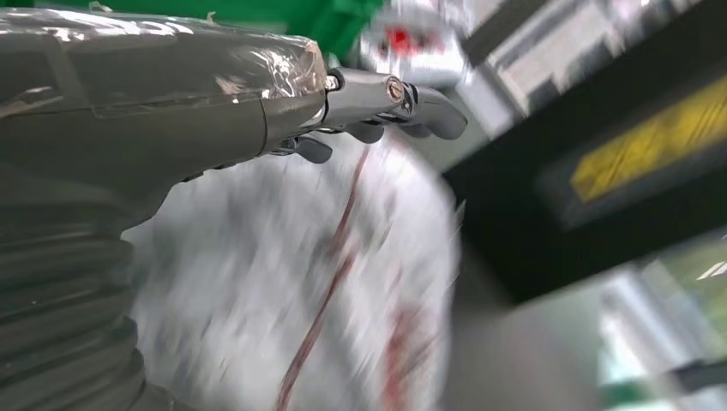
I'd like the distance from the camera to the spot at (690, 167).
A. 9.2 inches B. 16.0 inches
A.
